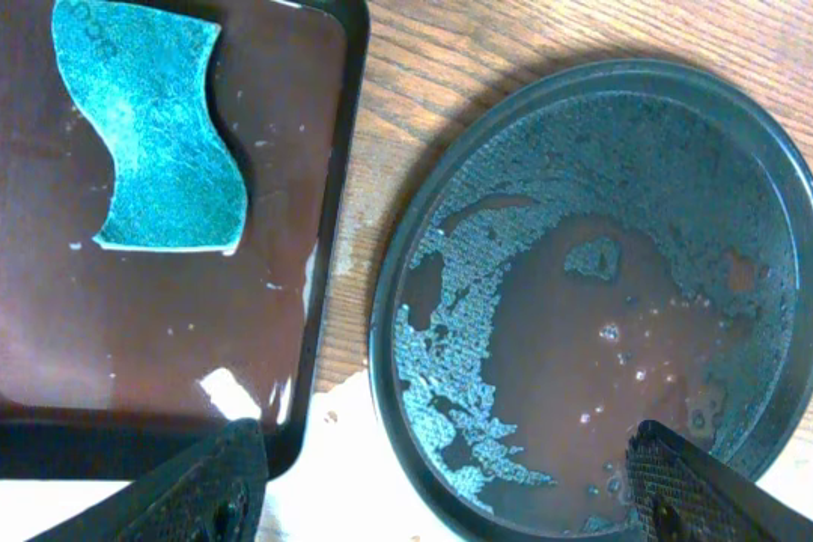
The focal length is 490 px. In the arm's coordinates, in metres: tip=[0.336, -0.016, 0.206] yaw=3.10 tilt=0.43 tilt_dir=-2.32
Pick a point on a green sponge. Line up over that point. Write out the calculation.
Green sponge: at (134, 50)
Going straight down, the gripper lands at: (346, 280)
Gap right in the picture ≈ -0.098 m
Gap up in the picture ≈ 0.117 m
Picture right, in the arm's axes = (cos(yaw), sin(yaw)) = (cos(3.10), sin(3.10)) = (-0.999, 0.042)
Picture up, in the arm's axes = (-sin(yaw), cos(yaw)) = (-0.042, -0.999)
Move = gap right × picture right + gap up × picture up = -0.098 × (-0.999, 0.042) + 0.117 × (-0.042, -0.999) = (0.093, -0.121) m
Goal = tip + move = (0.336, -0.016) + (0.093, -0.121) = (0.429, -0.137) m
Length of the move = √(0.093² + (-0.121)²) = 0.153 m
Lined up before the move (within 0.02 m)? 0.153 ≥ 0.02, so no
